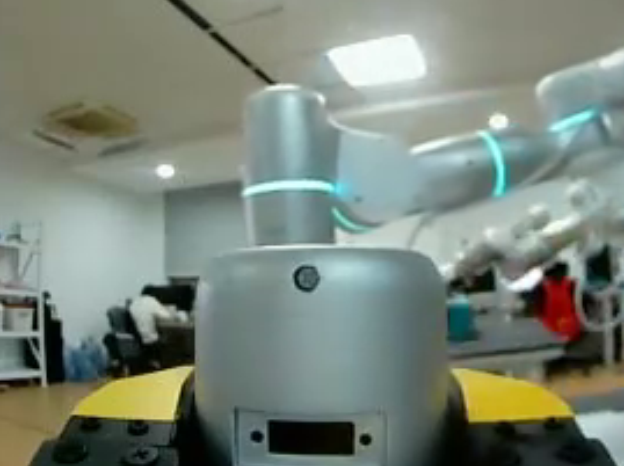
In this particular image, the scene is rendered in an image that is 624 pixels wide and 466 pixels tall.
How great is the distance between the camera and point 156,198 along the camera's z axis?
617.4 centimetres

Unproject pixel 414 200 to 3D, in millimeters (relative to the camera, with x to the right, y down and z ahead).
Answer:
(134, -41, 637)

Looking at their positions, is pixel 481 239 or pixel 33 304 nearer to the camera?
pixel 481 239

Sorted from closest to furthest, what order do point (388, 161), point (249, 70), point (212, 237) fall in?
point (388, 161), point (249, 70), point (212, 237)

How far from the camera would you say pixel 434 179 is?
0.64m

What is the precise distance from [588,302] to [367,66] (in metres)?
3.12

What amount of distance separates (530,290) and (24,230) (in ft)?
16.63

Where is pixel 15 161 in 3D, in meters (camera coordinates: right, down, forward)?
(-3.190, -0.660, 4.550)

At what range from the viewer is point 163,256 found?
19.619 ft

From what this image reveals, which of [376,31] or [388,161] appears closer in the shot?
[388,161]

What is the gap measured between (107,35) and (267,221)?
9.690 feet

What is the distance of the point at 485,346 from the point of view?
5.369ft

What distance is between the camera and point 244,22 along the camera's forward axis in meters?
2.84

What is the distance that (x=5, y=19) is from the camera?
8.099 ft

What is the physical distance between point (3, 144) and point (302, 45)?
3503 mm

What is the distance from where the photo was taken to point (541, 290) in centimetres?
399.7

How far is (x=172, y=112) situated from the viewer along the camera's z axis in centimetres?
414.1

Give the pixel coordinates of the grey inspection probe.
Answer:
(314, 358)
